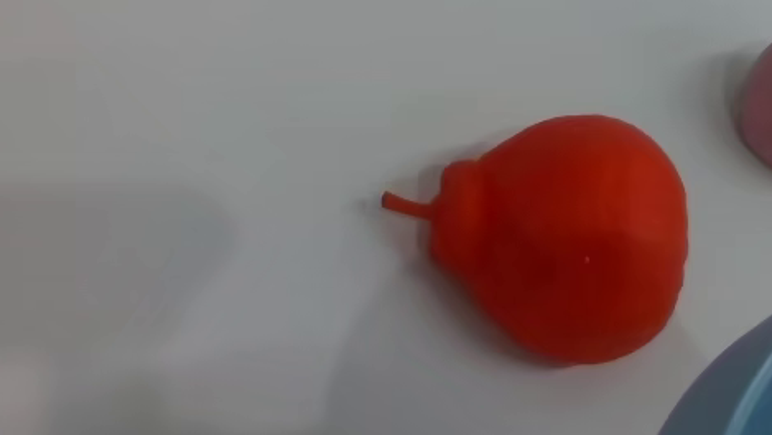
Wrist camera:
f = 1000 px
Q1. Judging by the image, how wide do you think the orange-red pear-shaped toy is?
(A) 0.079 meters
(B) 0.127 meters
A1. A

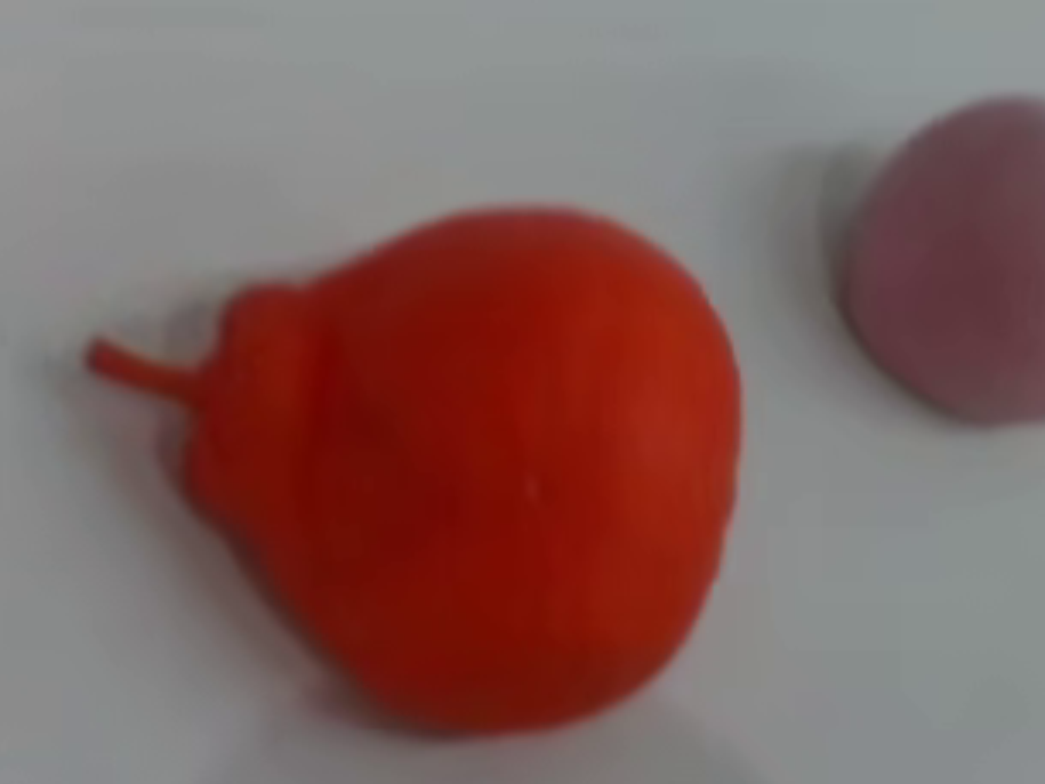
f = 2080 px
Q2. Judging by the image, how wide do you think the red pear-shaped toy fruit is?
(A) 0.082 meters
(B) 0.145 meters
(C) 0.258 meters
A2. A

